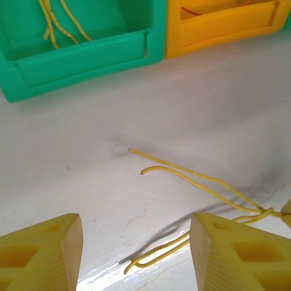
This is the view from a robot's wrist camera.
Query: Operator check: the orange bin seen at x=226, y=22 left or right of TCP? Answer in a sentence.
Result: To bring the tool in line with the orange bin seen at x=226, y=22, nudge it right.
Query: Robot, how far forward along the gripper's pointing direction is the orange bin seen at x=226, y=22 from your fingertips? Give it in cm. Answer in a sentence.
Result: Only counting the approach direction, the orange bin seen at x=226, y=22 is forward of the fingertip plane by 16 cm.
